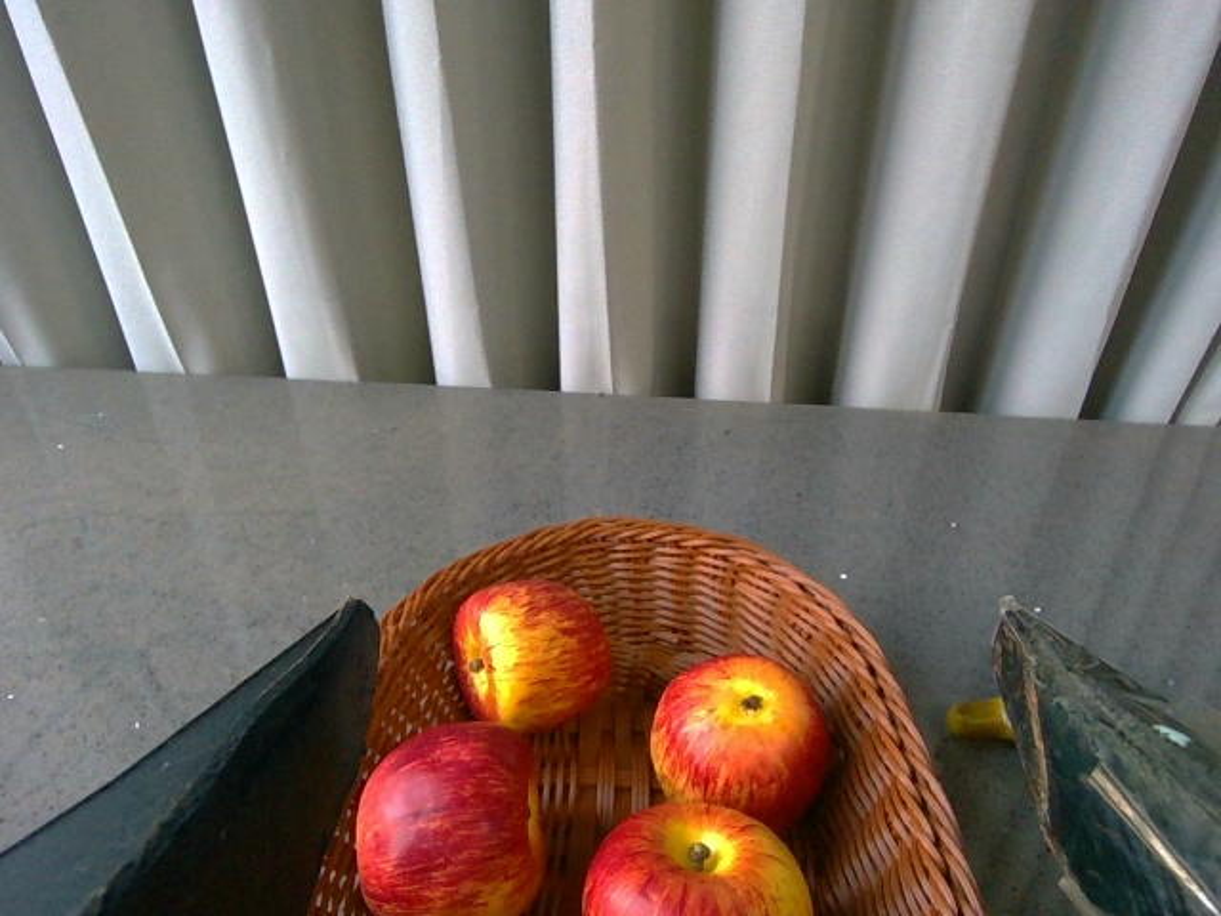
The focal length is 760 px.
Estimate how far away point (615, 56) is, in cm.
52.6
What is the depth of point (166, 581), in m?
0.478
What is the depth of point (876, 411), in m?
0.667
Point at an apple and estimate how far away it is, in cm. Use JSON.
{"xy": [451, 840], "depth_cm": 23.5}
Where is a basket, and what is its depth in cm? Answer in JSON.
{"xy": [680, 592], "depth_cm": 39.7}
